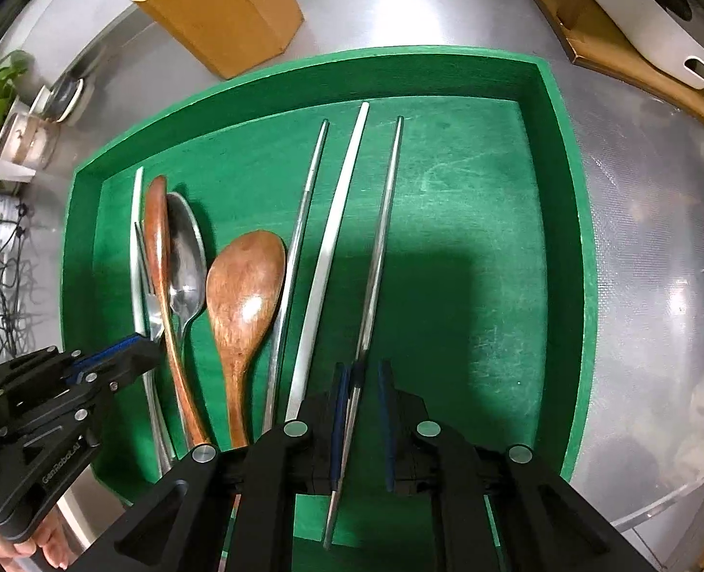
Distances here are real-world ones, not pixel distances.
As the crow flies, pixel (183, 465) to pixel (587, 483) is 20cm.
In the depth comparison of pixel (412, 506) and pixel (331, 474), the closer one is pixel (331, 474).
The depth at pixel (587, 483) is 11cm.
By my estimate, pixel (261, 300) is 12cm from the camera.
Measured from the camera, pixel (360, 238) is 13cm away.
